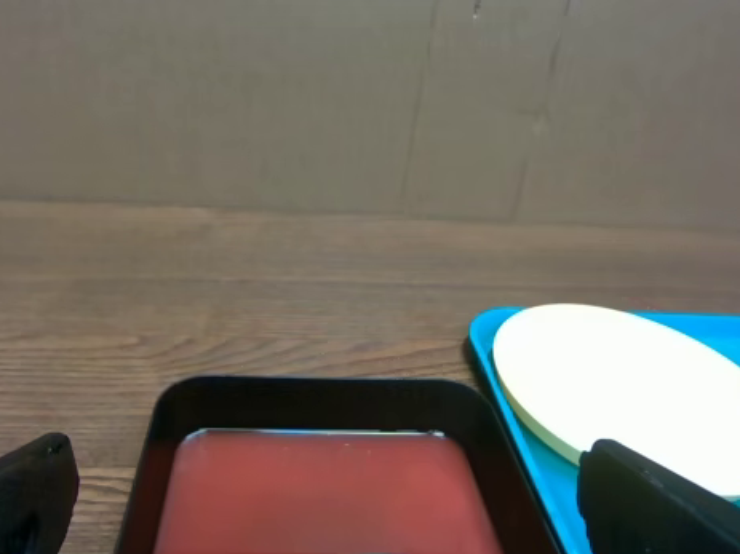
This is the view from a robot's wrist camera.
Camera-to-spot at pixel 438,466 range? -> About 30.1 cm.
Which one is more in the foreground, the spot at pixel 622,371 or the spot at pixel 736,241? -> The spot at pixel 622,371.
Report the depth value at the spot at pixel 202,476. -> About 27.1 cm.
How far is the spot at pixel 710,144 from where the picture was taken? -> About 65.5 cm.
Give me the depth of the spot at pixel 349,94. -> About 55.8 cm.
Estimate the real-world distance between the spot at pixel 736,241 and the spot at pixel 481,114. -> About 37.6 cm.
How far from the camera would you say the spot at pixel 481,114 is? -> About 59.2 cm.
